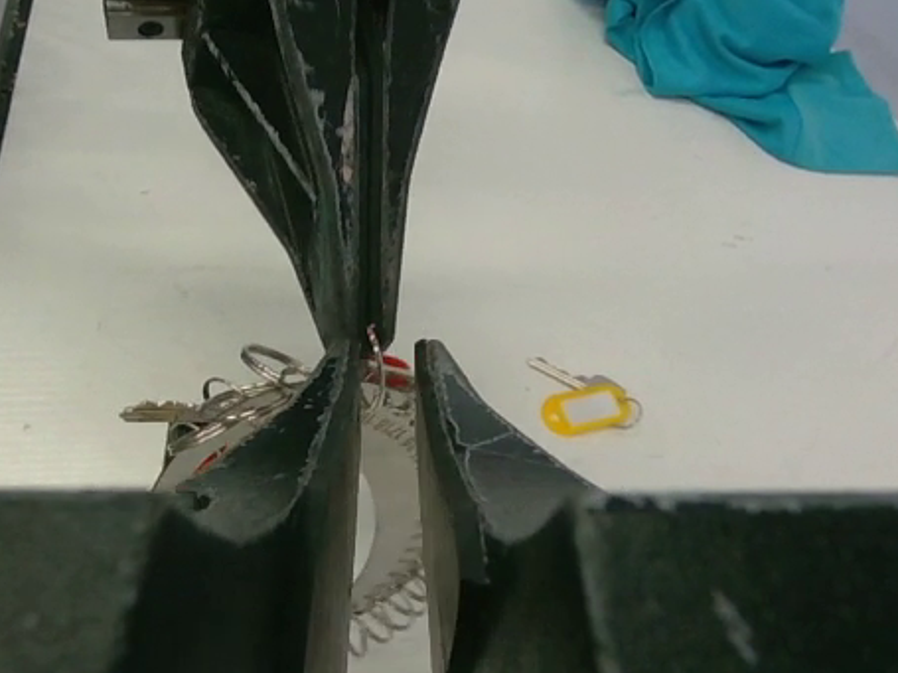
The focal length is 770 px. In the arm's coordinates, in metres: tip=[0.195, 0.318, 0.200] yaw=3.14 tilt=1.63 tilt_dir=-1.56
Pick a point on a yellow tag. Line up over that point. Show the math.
Yellow tag: pixel (593, 407)
Spot straight below the gripper: (279, 650)
Gap right in the picture ≈ 0.146 m
Gap up in the picture ≈ 0.122 m
Picture right, in the arm's axes = (cos(yaw), sin(yaw)) = (cos(3.14), sin(3.14)) = (-1.000, 0.002)
Picture up, in the arm's axes = (-sin(yaw), cos(yaw)) = (-0.002, -1.000)
Move = gap right × picture right + gap up × picture up = 0.146 × (-1.000, 0.002) + 0.122 × (-0.002, -1.000) = (-0.146, -0.122) m
Goal = tip + move = (0.195, 0.318) + (-0.146, -0.122) = (0.049, 0.196) m
Length of the move = √((-0.146)² + (-0.122)²) = 0.190 m
Lined up before the move (within 0.02 m)? 0.190 ≥ 0.02, so no
